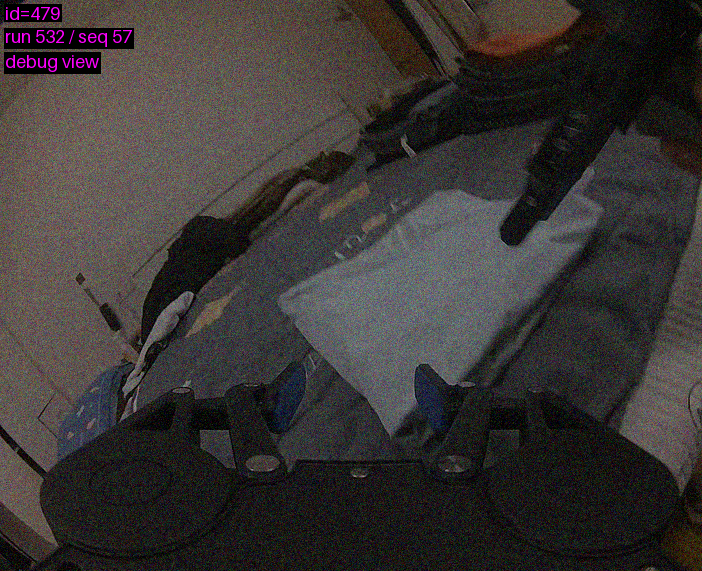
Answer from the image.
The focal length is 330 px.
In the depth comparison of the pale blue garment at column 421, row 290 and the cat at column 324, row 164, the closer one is the pale blue garment.
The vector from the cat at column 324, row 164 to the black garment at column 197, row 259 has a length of 0.800 metres.
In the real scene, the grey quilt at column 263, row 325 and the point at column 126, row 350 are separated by 1.549 metres, point to point.
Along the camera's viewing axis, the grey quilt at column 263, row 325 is 0.555 metres out.
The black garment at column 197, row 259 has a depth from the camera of 1.456 metres.
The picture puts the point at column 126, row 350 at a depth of 1.521 metres.
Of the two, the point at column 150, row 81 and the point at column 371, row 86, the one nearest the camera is the point at column 150, row 81.
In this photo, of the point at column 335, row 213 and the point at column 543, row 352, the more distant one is the point at column 335, row 213.
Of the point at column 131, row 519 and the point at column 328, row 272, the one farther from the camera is the point at column 328, row 272.
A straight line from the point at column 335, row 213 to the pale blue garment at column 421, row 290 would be 0.716 metres long.
